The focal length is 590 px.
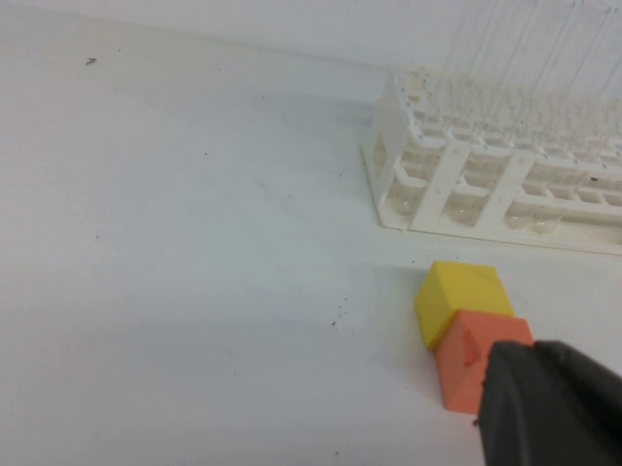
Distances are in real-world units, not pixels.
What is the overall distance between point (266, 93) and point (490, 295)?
0.306 m

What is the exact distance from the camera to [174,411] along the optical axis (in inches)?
10.42

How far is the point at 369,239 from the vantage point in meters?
0.399

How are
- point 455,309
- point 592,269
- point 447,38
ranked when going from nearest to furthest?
point 455,309 → point 592,269 → point 447,38

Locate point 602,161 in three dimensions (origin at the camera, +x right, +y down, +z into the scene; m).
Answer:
(0.198, -0.053, 0.409)

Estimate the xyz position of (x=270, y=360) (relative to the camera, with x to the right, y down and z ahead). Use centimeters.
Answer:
(-2.1, 6.2, 29.8)

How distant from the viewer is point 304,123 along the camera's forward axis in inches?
19.93

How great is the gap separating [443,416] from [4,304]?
0.735 feet

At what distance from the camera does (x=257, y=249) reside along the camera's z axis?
36.3 cm

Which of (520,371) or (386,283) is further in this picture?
(386,283)

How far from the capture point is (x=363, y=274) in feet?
1.209

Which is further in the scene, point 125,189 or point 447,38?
point 447,38

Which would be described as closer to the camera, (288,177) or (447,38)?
(288,177)

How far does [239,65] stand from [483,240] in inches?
11.66

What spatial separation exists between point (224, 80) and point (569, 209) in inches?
12.34

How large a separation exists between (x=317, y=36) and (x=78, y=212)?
1.193 feet

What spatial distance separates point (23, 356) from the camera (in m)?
0.273

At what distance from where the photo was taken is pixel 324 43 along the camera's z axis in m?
0.632

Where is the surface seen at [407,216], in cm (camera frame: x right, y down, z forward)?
(6.7, -1.5, 41.6)

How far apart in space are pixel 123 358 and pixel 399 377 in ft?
0.453

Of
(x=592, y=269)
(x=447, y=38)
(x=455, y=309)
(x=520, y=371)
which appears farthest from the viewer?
(x=447, y=38)

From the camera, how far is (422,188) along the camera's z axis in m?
0.398

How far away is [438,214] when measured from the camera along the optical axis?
0.405 m
